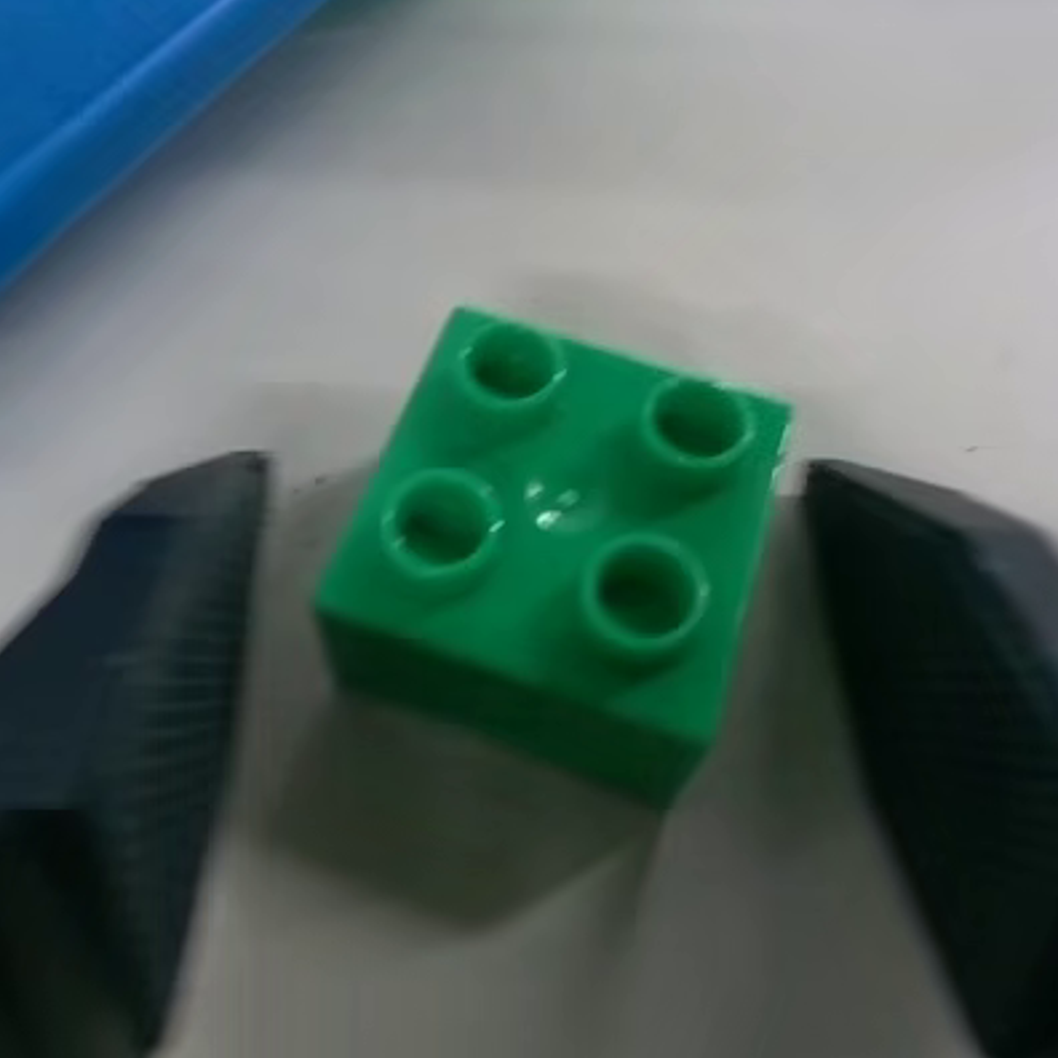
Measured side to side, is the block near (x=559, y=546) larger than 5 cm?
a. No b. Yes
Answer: a
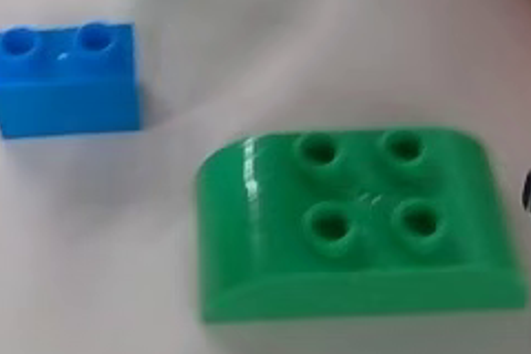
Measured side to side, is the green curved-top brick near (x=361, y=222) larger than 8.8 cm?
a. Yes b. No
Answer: b
